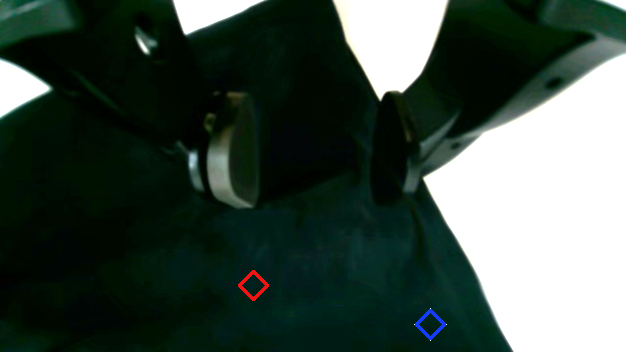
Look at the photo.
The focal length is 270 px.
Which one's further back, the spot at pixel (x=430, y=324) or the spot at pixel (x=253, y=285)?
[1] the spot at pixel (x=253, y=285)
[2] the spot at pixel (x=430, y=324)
[2] the spot at pixel (x=430, y=324)
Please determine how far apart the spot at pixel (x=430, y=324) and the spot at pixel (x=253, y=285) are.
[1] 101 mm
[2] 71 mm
[1] 101 mm
